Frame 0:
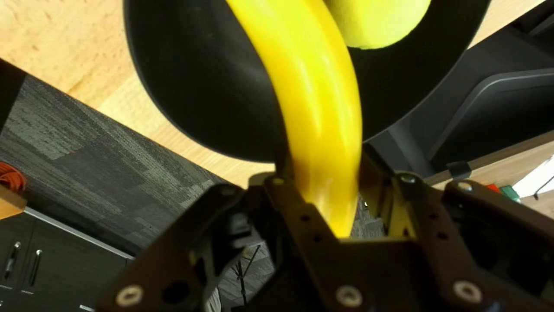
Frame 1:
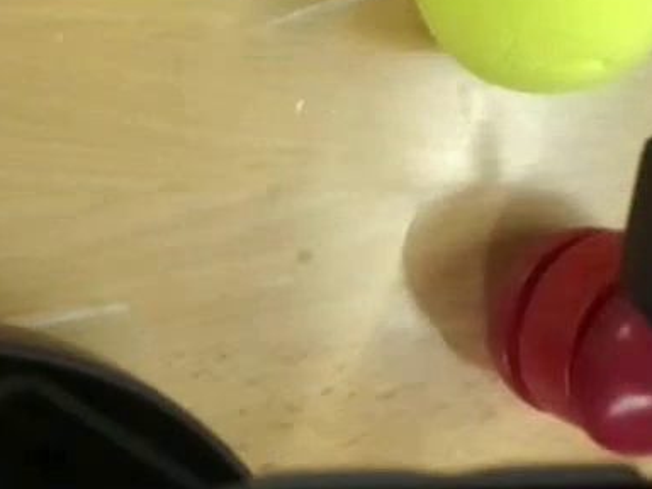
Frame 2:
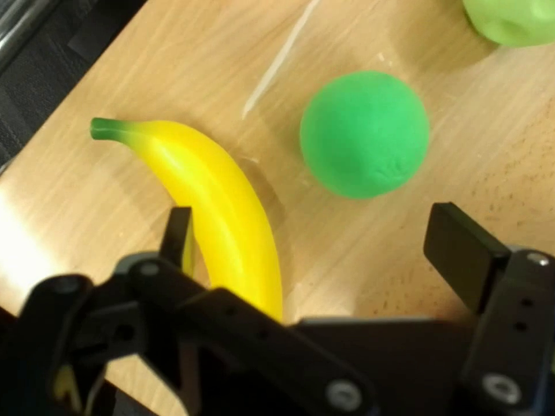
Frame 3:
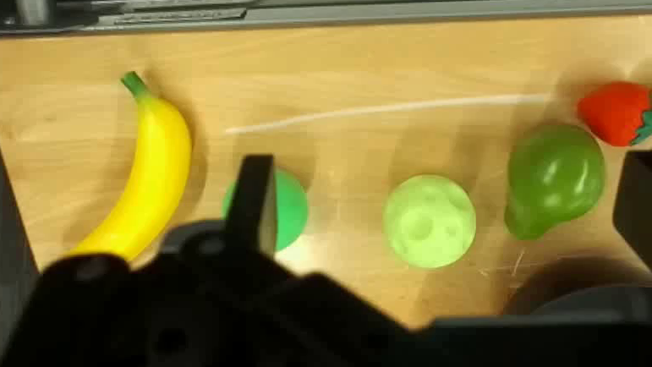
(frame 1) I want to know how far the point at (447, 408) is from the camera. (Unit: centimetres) Roughly 34.2cm
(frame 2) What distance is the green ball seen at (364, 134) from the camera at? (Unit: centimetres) Roughly 18.8cm
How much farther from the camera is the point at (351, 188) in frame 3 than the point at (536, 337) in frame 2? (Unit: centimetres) 35.9cm
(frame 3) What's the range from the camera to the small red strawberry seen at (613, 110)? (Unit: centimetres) Roughly 39.3cm
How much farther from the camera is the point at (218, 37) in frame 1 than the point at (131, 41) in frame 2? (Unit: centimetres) 8.2cm
